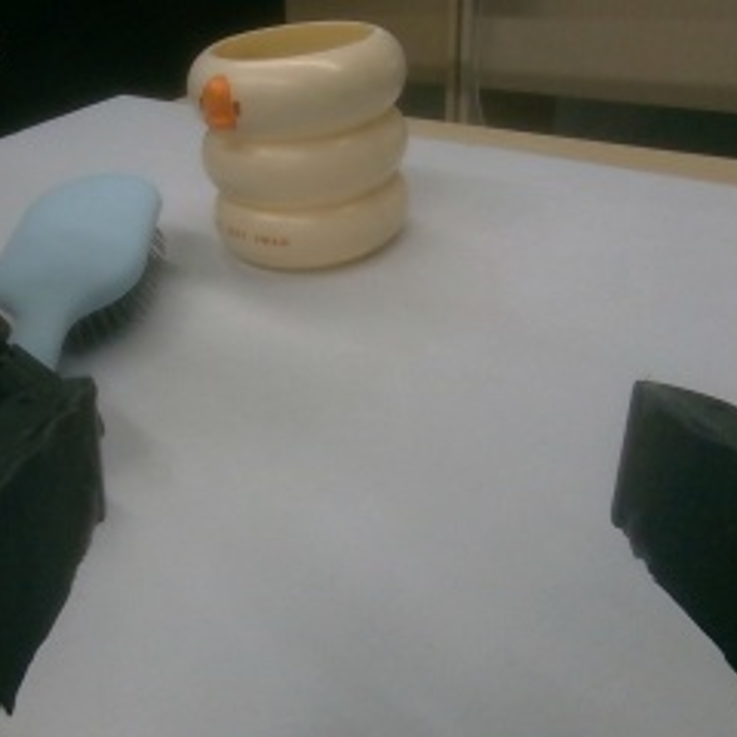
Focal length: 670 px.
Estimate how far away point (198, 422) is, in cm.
25.3
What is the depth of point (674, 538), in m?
0.085
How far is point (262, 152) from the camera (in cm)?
30.2
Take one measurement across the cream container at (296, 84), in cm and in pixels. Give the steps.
Actual size ≈ 9.9 cm
Edge pixels: (202, 157), (407, 134)
Size in pixels = √((407 − 202)² + (157 − 134)²) = 206 px
